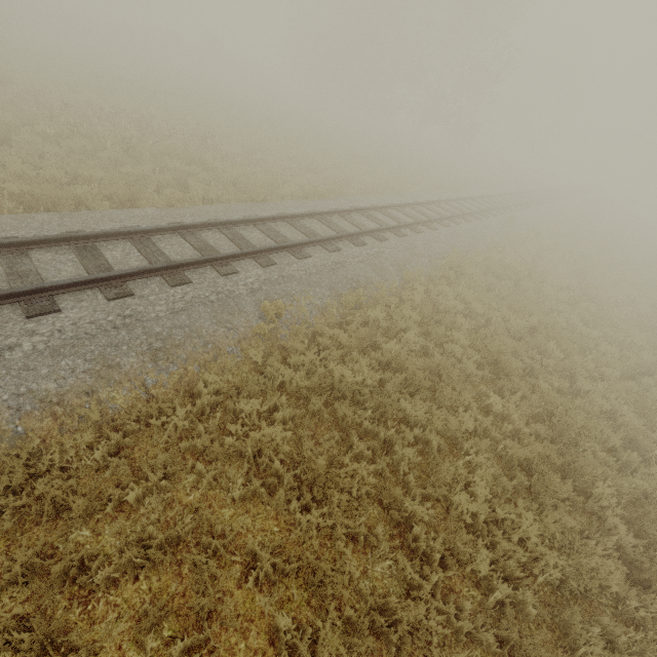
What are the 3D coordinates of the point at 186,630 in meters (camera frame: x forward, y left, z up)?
(3.38, 1.46, -3.11)

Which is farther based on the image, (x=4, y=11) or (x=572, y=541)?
(x=4, y=11)

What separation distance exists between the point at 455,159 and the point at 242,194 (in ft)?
102

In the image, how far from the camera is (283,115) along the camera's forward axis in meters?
26.2

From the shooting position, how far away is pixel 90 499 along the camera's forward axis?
3643mm

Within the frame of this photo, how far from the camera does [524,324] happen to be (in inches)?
373

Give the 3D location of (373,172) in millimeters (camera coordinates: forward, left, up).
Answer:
(19094, -2596, 9040)

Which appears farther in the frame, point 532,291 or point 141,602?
point 532,291

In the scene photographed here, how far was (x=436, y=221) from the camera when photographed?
1430cm

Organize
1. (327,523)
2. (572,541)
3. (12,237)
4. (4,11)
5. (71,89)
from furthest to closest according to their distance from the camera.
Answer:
(4,11) → (71,89) → (12,237) → (572,541) → (327,523)

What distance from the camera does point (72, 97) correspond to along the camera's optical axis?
14.8 meters

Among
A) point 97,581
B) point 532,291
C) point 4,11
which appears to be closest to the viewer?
point 97,581

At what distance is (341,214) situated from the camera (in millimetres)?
11836

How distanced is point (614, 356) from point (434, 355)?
20.6ft

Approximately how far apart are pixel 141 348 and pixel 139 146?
10.9 m

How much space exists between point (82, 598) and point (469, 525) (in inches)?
195

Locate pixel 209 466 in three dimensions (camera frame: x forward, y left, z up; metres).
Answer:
(4.51, 1.63, -1.90)

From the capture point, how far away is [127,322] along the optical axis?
5555 millimetres

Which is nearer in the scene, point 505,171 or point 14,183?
point 14,183

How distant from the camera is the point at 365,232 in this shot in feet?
35.7

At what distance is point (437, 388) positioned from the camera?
6.93 meters

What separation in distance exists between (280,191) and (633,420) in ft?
41.6
